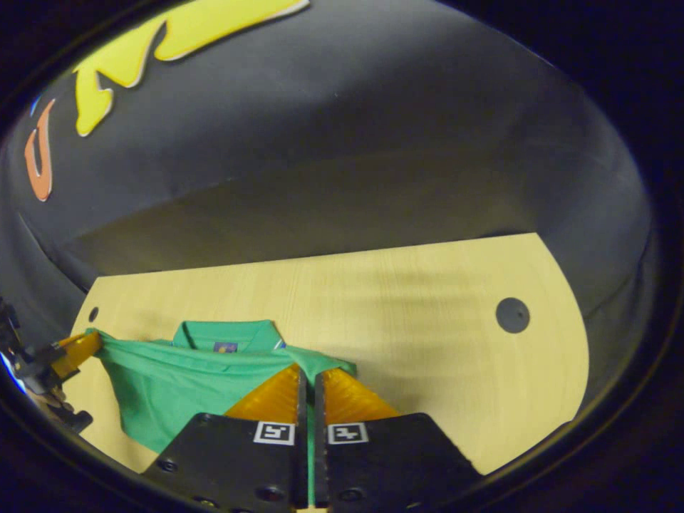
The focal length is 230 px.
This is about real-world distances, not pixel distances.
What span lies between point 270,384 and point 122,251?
45.1cm

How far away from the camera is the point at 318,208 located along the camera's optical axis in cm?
25.9

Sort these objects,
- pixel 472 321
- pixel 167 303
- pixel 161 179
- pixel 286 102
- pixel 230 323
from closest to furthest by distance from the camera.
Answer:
pixel 286 102 < pixel 161 179 < pixel 472 321 < pixel 230 323 < pixel 167 303

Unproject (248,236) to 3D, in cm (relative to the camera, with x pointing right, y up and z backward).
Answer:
(-12.9, 3.2, -29.5)

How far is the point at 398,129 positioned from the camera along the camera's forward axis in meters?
0.173

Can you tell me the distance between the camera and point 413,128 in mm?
171

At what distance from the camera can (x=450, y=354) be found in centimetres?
21.9

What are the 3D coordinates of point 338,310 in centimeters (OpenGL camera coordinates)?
(-0.4, -7.8, -28.5)

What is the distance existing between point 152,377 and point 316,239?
347 millimetres

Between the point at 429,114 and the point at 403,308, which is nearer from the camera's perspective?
the point at 429,114

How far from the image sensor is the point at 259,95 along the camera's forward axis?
138mm

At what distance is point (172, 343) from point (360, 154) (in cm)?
37.6

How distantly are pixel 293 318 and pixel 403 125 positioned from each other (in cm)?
27.9

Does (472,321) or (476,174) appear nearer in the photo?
(476,174)

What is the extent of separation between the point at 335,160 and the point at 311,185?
4.2 centimetres

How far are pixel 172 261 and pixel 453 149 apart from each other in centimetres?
47.0

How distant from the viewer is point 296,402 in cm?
8.8

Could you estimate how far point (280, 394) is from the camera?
9.4cm

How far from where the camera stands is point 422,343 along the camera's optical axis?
236 mm

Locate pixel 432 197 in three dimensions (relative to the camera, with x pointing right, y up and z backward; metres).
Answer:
(0.109, 0.080, -0.249)

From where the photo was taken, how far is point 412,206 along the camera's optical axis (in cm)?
26.4

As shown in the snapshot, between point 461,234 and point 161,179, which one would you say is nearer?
point 161,179

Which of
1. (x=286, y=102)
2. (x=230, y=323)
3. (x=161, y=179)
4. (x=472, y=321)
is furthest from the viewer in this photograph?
(x=230, y=323)
